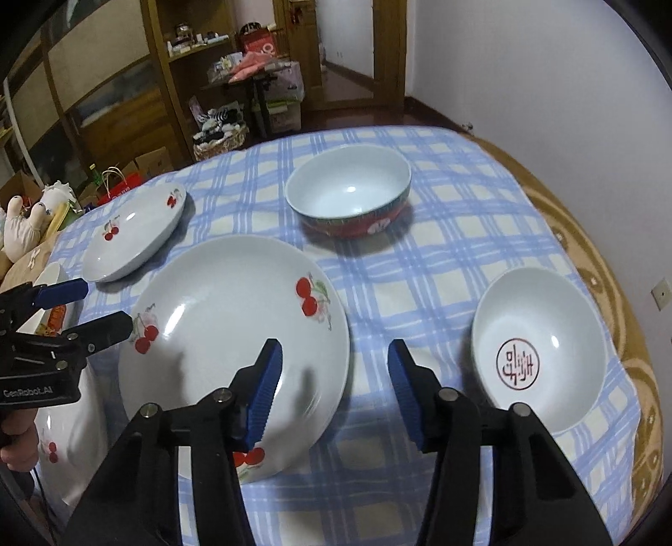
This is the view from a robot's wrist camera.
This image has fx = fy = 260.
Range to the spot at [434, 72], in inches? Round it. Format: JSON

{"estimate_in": 49}

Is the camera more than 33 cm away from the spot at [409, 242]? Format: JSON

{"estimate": false}

